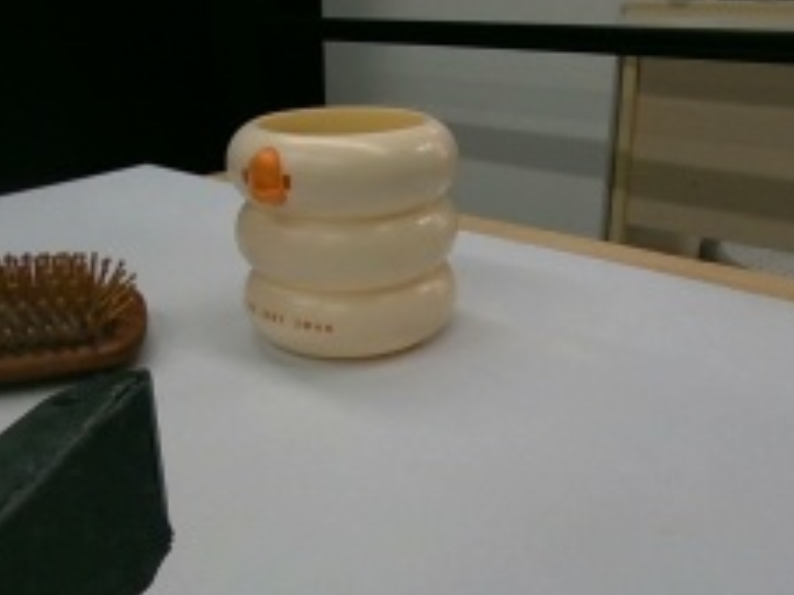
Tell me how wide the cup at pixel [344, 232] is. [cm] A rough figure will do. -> About 10 centimetres.
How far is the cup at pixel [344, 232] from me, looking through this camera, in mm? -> About 321 millimetres.
